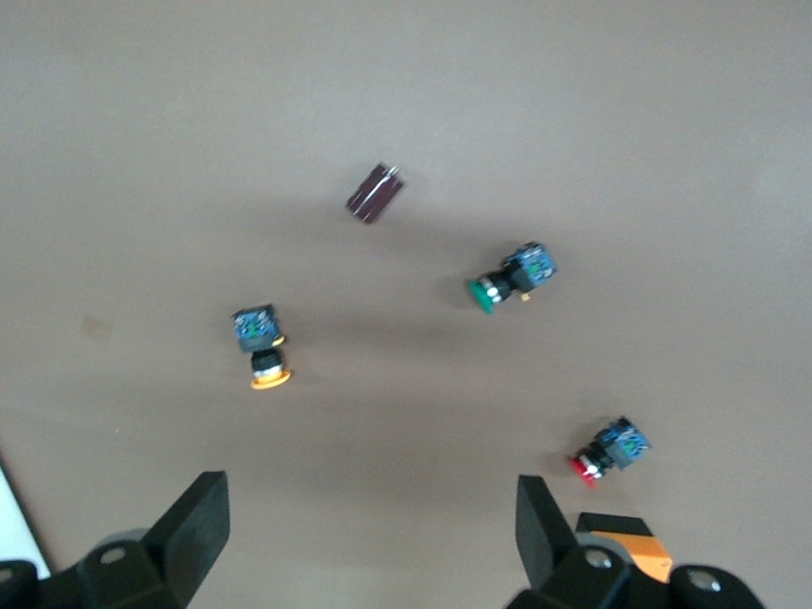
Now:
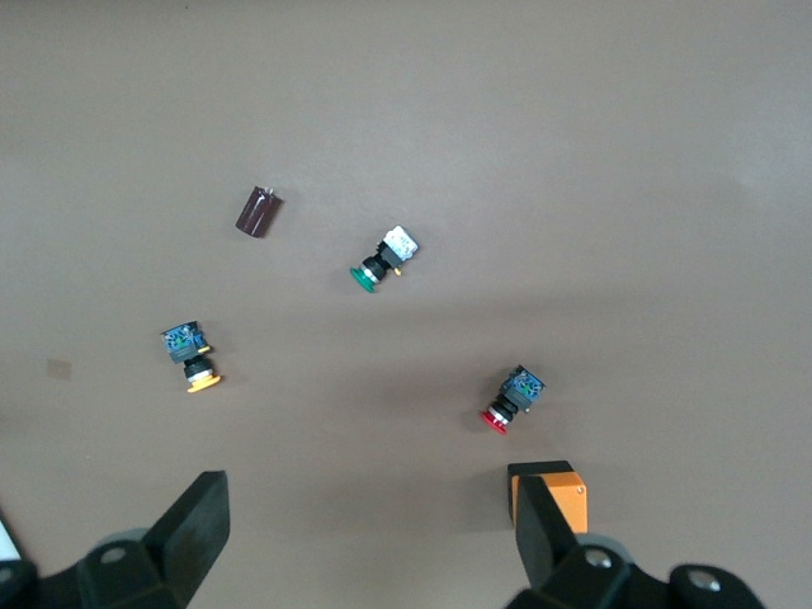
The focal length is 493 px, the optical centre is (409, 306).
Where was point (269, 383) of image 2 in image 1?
[343, 388]
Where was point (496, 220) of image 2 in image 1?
[643, 256]
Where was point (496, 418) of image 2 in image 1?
[589, 469]
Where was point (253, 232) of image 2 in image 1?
[365, 217]
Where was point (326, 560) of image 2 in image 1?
[365, 576]
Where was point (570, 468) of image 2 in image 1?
[647, 530]
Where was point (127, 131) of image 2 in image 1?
[228, 58]
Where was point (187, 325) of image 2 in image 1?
[263, 310]
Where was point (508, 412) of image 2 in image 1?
[602, 466]
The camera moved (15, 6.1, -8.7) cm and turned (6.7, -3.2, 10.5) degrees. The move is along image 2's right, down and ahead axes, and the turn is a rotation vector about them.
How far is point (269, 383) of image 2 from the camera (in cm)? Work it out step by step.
In image 1: (343, 388)
Lens distortion: small
With the camera's turn undone = (343, 388) rotated by (-6.7, 3.2, -10.5) degrees = (391, 456)
Disparity in x = 391 - 269 = 122 px
Pixels from centre = 391 - 409 = -18 px
Depth = (focal length * move right - pixels from centre * move ahead) / disparity = (493 * 15 - (-18) * (-8.7)) / 122 = (7395 - 156.6) / 122 = 7238.4 / 122 = 59.3 cm
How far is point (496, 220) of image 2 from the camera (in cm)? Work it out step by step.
In image 1: (643, 256)
Lens distortion: small
With the camera's turn undone = (643, 256) rotated by (-6.7, 3.2, -10.5) degrees = (667, 268)
Disparity in x = 667 - 496 = 171 px
Pixels from centre = 667 - 409 = 258 px
Depth = (focal length * move right - pixels from centre * move ahead) / disparity = (493 * 15 - 258 * (-8.7)) / 171 = (7395 - (-2244.6)) / 171 = 9639.6 / 171 = 56.4 cm
